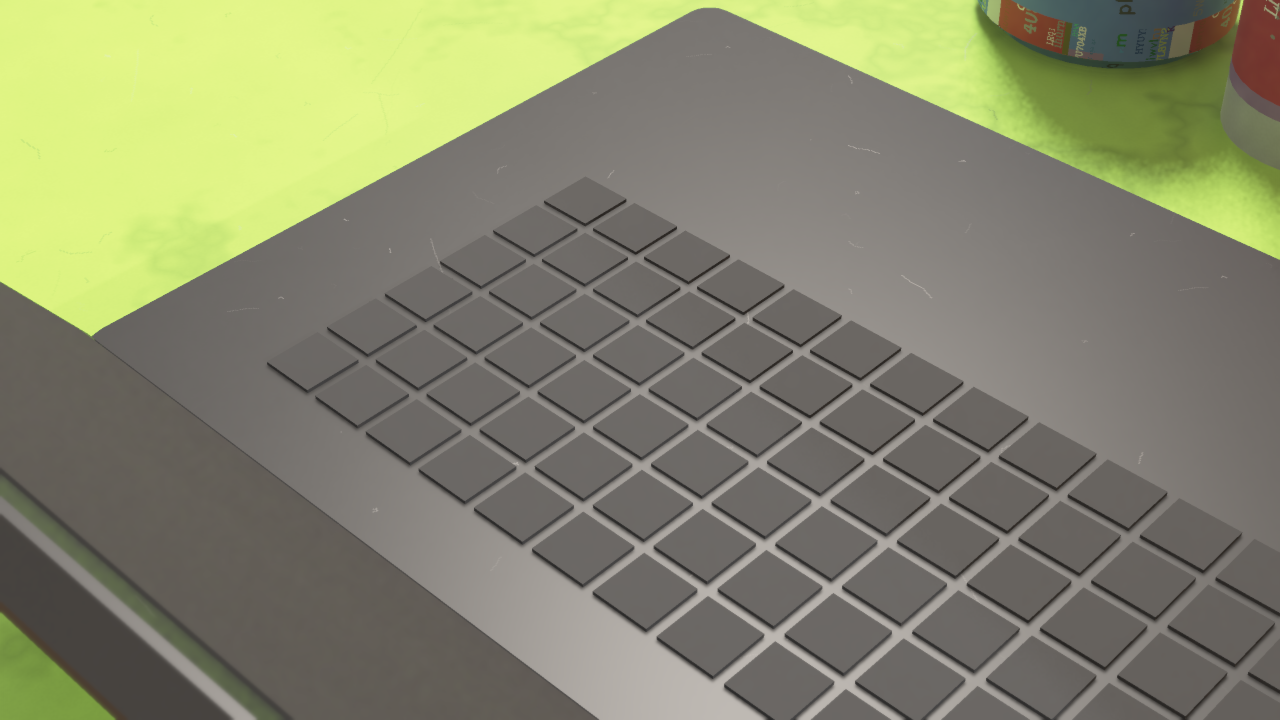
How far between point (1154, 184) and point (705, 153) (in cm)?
12.9

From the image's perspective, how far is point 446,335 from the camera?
48.7 centimetres

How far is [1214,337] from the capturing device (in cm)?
48.2

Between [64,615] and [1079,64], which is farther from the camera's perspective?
[1079,64]

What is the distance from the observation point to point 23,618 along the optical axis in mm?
177

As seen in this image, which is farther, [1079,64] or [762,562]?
[1079,64]

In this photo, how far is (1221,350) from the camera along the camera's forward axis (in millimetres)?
478

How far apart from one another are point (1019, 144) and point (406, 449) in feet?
0.679

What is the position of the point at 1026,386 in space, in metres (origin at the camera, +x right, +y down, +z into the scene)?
(0.094, 0.006, 0.469)

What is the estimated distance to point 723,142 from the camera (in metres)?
0.554

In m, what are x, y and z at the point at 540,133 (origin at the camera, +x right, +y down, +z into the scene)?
(-0.029, -0.065, 0.559)

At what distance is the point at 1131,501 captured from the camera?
1.430ft

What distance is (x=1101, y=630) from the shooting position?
406mm

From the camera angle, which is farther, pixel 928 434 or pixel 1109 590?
pixel 928 434

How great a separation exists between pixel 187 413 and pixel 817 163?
0.196 m

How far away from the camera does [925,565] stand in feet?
1.387

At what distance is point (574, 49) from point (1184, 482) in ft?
0.859

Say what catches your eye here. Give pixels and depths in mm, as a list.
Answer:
- laptop (671, 430): 457 mm
